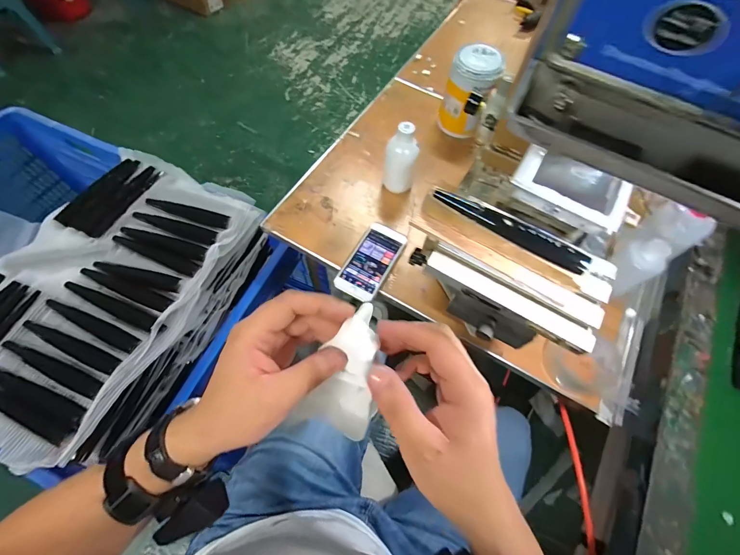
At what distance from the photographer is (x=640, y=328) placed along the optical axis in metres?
0.600

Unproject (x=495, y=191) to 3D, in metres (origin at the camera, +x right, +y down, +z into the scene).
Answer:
(0.195, -0.135, 0.526)

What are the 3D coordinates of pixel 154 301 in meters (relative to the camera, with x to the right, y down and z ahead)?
(-0.376, 0.043, 0.589)

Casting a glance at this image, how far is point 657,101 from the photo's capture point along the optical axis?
0.144 m

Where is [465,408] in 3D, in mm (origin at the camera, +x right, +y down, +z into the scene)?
(65, 89, 228)

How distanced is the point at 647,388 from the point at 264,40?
258.1 cm

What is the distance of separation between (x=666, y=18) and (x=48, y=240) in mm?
847

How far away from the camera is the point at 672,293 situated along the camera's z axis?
0.580 meters

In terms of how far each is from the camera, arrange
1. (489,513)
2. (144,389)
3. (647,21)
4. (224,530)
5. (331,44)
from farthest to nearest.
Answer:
1. (331,44)
2. (144,389)
3. (224,530)
4. (489,513)
5. (647,21)

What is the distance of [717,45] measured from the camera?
122 millimetres

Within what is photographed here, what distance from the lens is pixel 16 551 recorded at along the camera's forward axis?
0.258 m

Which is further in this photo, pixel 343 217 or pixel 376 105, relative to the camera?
pixel 376 105

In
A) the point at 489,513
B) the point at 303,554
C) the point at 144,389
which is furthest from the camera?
the point at 144,389

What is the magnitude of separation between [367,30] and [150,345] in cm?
237.7

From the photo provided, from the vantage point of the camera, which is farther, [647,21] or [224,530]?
[224,530]

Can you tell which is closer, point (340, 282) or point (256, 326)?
point (256, 326)

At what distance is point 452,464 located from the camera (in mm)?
227

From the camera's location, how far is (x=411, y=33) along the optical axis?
209.9cm

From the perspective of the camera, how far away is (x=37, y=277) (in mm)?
592

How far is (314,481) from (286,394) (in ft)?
1.089

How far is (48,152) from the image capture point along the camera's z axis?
0.955 meters

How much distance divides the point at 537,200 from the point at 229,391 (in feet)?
1.263

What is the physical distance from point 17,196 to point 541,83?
129.7 cm
